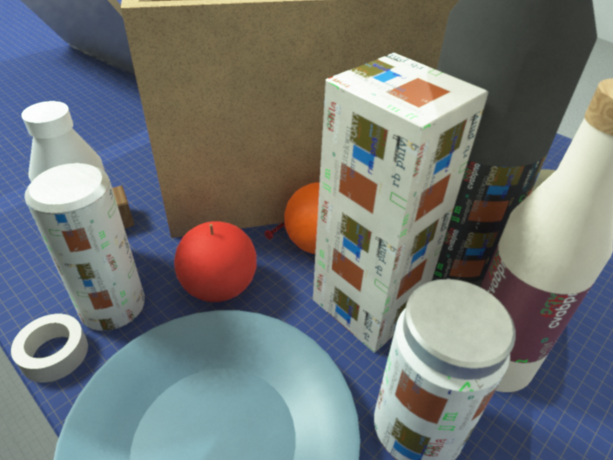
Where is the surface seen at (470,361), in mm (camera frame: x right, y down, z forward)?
(81, 65, 237)

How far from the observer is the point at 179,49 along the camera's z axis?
1.166 ft

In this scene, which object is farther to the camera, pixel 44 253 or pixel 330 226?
pixel 44 253

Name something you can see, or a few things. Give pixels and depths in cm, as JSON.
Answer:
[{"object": "jar", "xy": [441, 371], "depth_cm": 24.5}, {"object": "can", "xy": [87, 243], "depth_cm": 32.7}, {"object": "bottle", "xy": [567, 226], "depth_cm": 26.4}]

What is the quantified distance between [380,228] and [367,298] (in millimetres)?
72

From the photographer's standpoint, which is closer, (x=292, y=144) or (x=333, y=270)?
(x=333, y=270)

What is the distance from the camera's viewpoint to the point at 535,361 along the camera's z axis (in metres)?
0.337

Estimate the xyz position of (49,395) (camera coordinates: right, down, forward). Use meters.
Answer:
(-0.188, 0.120, 0.353)

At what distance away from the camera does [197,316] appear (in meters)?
0.381

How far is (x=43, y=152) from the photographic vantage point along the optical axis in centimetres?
34.4

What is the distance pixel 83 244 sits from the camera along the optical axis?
0.326m

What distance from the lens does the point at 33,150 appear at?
34.8 centimetres

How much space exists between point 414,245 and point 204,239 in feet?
0.552

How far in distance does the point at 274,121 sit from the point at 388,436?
263 mm

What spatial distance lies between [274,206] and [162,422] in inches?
8.83

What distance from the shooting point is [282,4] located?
35.1 centimetres

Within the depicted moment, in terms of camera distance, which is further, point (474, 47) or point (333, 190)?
point (333, 190)

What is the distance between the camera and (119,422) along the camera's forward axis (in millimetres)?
330
